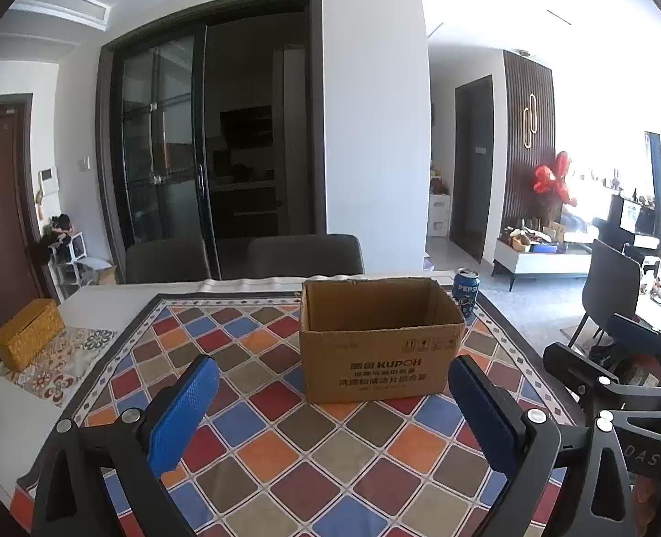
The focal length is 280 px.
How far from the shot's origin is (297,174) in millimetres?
1616

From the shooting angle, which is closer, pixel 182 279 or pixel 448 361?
pixel 448 361

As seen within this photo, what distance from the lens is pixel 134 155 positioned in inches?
56.95

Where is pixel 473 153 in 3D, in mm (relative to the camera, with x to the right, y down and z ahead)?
(1757, -1429, 2934)

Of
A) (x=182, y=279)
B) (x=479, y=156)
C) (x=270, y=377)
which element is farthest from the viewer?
(x=479, y=156)

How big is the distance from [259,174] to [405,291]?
3375 mm

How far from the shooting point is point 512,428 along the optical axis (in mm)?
59

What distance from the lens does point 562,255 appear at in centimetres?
202.5

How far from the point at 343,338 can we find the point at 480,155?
10.862 ft

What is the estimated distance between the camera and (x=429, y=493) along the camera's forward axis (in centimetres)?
25.1

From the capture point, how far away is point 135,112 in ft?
4.317

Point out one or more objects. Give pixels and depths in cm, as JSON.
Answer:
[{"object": "cardboard box", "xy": [377, 341], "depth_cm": 35.3}]

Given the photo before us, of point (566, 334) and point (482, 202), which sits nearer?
point (566, 334)

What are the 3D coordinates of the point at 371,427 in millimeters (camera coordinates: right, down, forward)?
(60, 233, 362)

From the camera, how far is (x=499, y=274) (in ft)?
8.069

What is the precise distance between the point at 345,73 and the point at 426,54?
0.501m

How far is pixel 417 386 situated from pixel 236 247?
310.7cm

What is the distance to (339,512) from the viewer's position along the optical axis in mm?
239
